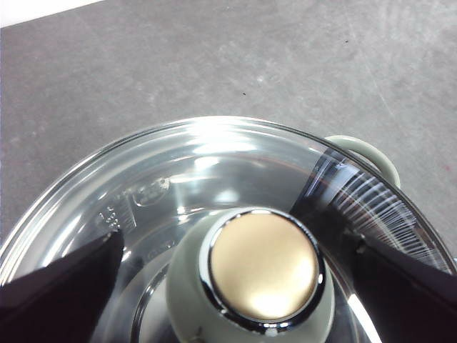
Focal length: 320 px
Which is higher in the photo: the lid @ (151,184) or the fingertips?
The lid @ (151,184) is higher in the photo.
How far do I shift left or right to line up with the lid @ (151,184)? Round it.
5 centimeters to the left to line up with the lid @ (151,184).
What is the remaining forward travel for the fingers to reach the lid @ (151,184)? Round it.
8 centimeters more.
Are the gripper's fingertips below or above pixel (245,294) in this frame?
The gripper's fingertips appear above pixel (245,294) in the frame.
